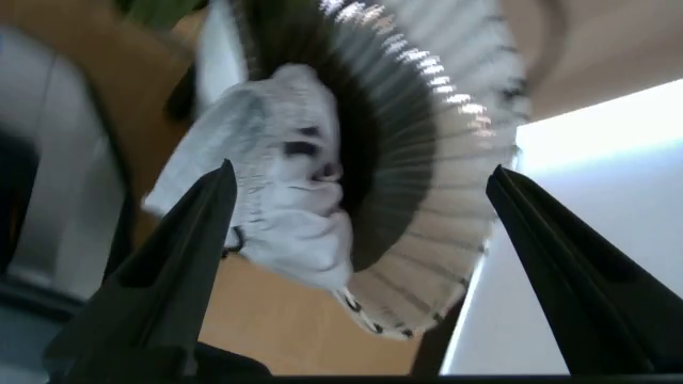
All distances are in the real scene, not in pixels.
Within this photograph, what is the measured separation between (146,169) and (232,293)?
0.267 meters

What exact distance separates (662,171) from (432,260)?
1.723ft

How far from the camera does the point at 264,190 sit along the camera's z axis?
26.2cm

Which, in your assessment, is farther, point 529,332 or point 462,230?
point 529,332

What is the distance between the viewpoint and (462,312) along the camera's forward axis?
80.7cm

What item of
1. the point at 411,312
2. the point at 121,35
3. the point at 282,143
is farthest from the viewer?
the point at 121,35

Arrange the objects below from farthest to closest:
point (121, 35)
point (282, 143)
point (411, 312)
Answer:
1. point (121, 35)
2. point (411, 312)
3. point (282, 143)

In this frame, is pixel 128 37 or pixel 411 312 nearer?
pixel 411 312

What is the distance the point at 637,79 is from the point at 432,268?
65.0cm

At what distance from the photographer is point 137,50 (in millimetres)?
591

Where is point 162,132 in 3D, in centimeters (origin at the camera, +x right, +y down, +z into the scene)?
(-31.4, -10.6, 61.8)

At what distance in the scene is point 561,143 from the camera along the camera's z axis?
815 millimetres

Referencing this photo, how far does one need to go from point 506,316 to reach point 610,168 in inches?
14.55

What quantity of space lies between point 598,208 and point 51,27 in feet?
3.330

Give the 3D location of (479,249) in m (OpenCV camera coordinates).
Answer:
(0.155, 0.062, 0.383)

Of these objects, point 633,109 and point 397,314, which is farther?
point 633,109

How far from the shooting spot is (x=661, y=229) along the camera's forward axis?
58.5cm

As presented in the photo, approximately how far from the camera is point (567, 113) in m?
0.837

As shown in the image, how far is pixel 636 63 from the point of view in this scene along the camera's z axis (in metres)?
0.682

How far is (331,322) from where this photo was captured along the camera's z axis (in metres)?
0.713

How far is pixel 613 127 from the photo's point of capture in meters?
0.735

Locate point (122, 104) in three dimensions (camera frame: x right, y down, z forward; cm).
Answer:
(-36.9, -15.0, 58.8)

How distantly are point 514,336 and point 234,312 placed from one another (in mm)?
548
